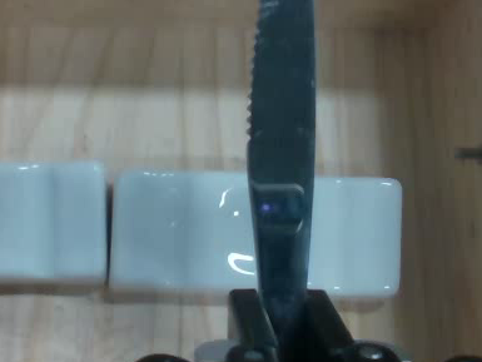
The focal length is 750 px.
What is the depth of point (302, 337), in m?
0.17
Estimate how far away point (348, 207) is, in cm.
28.2
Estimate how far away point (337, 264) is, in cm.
28.0
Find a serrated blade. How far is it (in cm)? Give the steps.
Location: (283, 72)
Edge pixels: (251, 117), (314, 117)
Span in the image = 314 − 251 = 63 px
Physical span ≈ 1.4 cm
Depth = focal length × physical span ÷ span in the image = 750 × 1.4 ÷ 63 = 16.7 cm
